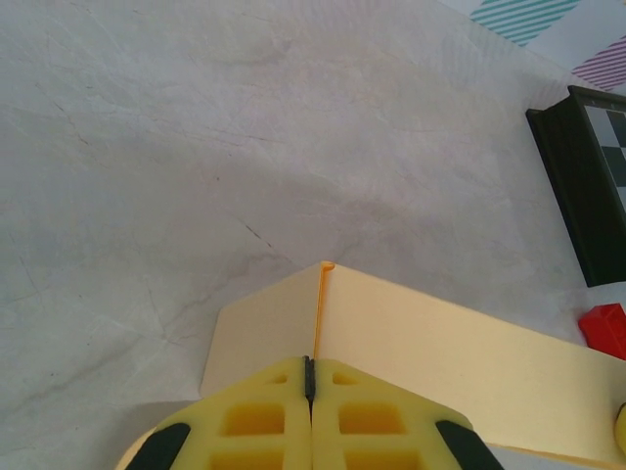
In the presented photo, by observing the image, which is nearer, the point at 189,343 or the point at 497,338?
the point at 497,338

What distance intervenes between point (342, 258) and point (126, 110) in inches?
5.54

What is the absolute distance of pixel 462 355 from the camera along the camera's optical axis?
0.373 feet

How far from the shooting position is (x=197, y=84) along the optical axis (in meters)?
0.216

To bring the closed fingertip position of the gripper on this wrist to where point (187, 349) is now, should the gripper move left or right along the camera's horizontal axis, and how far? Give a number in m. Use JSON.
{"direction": "left", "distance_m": 0.056}

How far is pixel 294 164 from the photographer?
0.232 metres

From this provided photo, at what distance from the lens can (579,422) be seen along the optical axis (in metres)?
0.129

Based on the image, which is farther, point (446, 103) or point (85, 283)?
point (446, 103)

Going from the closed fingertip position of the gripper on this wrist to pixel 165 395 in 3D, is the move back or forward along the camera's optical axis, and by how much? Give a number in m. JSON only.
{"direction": "forward", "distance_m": 0.072}

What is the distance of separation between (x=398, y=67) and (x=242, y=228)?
0.198 metres

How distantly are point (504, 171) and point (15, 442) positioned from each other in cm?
36.4

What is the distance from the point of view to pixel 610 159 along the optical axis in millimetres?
344

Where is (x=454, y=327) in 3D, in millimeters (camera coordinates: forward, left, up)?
(116, -44, -28)

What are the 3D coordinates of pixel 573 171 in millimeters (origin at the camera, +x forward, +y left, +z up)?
(349, -244, 59)

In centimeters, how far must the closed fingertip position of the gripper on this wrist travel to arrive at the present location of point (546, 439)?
8.5

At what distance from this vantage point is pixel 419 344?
0.352 ft

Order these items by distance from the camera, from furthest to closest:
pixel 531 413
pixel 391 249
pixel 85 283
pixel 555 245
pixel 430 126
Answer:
1. pixel 555 245
2. pixel 430 126
3. pixel 391 249
4. pixel 85 283
5. pixel 531 413

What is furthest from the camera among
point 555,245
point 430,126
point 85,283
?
point 555,245

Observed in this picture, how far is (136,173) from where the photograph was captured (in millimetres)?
186

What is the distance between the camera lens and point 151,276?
6.94 inches

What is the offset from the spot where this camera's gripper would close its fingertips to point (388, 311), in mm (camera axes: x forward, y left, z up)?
(13, -22, 14)

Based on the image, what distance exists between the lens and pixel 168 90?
0.679ft

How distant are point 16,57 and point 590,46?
52.7cm

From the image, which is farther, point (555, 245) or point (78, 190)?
point (555, 245)

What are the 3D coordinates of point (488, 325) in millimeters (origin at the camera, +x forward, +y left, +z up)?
(123, -58, -29)

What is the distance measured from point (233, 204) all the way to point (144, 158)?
49 millimetres

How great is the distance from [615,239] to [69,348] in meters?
0.403
